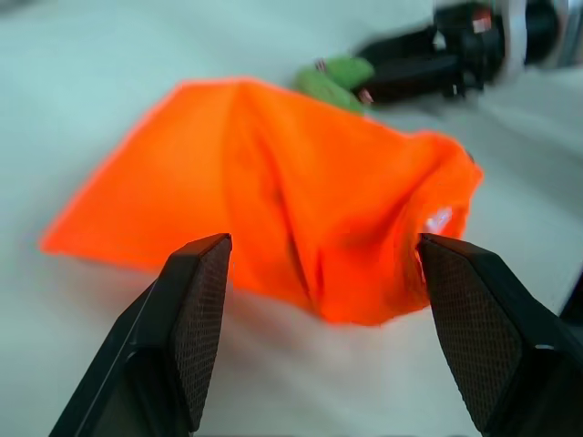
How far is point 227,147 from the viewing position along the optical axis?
0.177 metres

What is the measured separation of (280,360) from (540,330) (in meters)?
0.093

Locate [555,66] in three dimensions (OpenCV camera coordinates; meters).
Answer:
(0.192, -0.113, 0.258)

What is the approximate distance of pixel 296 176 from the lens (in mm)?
164

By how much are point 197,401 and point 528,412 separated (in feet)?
0.199

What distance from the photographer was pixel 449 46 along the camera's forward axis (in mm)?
251

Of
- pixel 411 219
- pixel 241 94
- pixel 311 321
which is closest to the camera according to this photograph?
pixel 411 219

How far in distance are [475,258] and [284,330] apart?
0.278ft

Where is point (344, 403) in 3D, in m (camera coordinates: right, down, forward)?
(0.019, 0.065, 0.128)

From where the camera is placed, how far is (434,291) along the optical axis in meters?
0.093

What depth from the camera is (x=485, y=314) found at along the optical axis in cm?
6.9

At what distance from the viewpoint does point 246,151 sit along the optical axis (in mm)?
177

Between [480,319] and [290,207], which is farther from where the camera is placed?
[290,207]

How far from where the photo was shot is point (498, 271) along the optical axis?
0.240 ft

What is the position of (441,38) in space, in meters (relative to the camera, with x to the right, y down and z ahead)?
(0.110, -0.133, 0.260)

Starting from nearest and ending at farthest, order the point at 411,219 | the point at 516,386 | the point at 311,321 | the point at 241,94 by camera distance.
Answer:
the point at 516,386, the point at 411,219, the point at 311,321, the point at 241,94

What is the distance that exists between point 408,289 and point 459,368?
0.099 feet

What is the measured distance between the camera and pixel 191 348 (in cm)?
6.9

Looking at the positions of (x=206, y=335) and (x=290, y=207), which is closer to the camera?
(x=206, y=335)

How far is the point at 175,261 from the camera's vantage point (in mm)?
78

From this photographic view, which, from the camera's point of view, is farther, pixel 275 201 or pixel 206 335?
pixel 275 201

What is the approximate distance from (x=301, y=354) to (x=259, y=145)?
0.099 meters

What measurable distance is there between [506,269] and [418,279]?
0.031 metres
